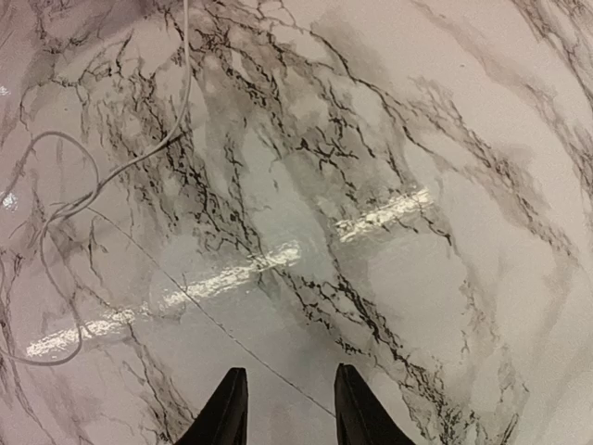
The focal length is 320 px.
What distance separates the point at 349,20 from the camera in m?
0.14

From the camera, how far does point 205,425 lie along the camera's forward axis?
2.43 inches

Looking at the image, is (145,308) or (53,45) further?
(53,45)

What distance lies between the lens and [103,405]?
137 millimetres

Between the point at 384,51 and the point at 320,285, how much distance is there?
0.12 meters

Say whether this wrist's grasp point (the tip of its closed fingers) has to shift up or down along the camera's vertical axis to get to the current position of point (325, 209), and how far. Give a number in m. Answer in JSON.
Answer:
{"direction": "up", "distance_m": 0.056}

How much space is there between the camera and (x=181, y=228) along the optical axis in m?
0.14

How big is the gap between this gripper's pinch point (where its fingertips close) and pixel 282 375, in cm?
4.1

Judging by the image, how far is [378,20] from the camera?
141 millimetres

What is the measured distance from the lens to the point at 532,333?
0.12m

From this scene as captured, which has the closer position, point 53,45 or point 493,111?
point 493,111

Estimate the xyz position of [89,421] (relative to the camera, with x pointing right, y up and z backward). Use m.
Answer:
(-0.117, -0.118, -0.137)

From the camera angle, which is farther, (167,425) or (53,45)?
(53,45)

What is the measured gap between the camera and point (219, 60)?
147 millimetres

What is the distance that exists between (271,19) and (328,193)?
0.10m

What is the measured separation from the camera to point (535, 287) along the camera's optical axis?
122 millimetres

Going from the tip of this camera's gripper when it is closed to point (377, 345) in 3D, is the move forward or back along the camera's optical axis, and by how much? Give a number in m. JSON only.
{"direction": "forward", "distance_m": 0.034}

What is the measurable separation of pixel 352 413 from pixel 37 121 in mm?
230

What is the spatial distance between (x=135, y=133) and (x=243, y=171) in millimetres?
63

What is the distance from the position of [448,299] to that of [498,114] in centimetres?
9.5

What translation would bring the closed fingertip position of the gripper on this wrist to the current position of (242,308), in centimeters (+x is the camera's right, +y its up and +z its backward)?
(-2.1, 1.4, -4.1)

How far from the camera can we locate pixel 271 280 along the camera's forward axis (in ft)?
0.44

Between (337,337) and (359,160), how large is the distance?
77mm

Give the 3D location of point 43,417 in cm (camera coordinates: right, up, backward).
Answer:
(-16.4, -13.1, -14.0)

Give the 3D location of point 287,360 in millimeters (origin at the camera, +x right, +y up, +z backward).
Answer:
(0, -61, -131)
